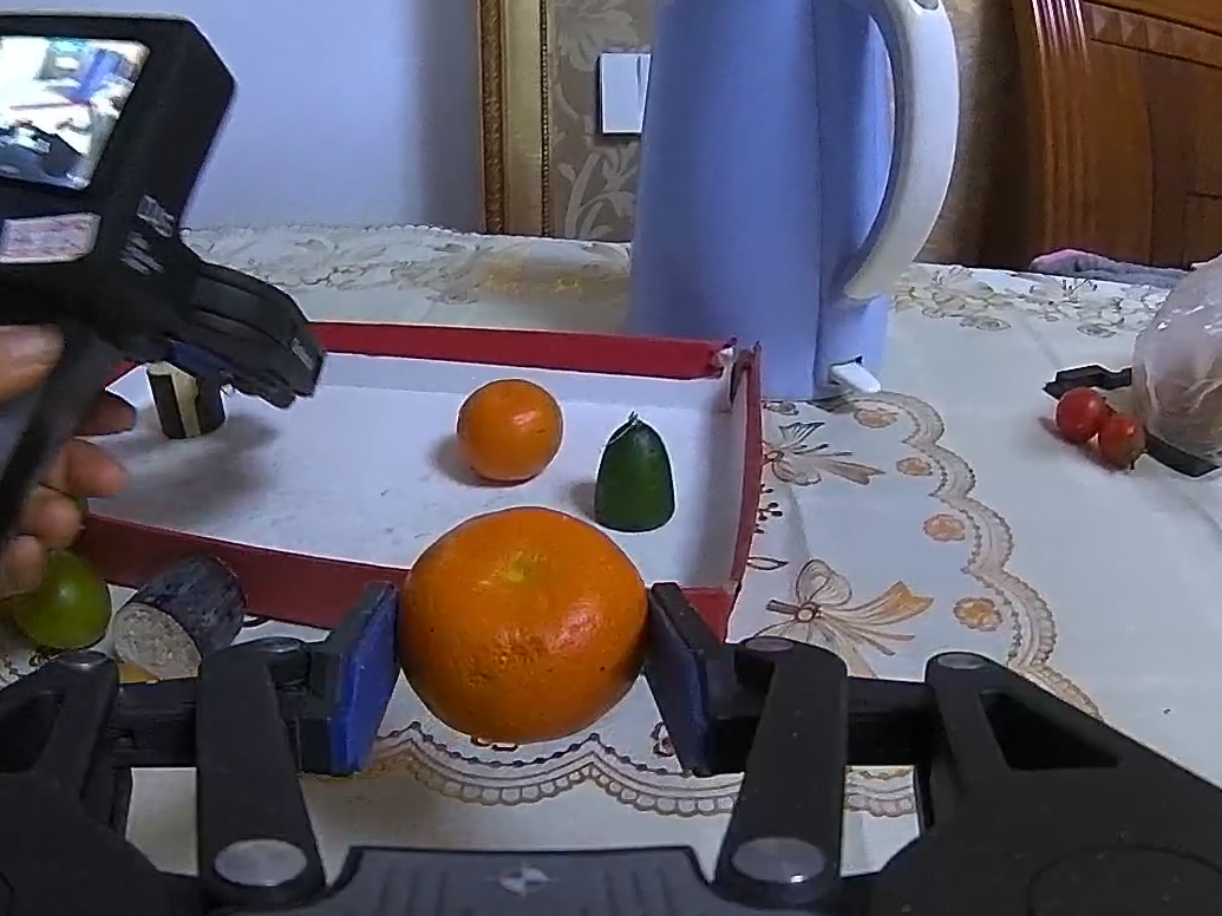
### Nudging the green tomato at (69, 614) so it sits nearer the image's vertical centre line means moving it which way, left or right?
Right.

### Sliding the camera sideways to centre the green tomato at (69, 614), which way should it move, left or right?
Left.

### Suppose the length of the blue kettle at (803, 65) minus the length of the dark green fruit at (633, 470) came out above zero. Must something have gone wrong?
No.

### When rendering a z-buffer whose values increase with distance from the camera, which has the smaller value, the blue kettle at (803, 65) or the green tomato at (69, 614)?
The green tomato.

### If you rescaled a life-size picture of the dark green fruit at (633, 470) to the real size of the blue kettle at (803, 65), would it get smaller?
No.

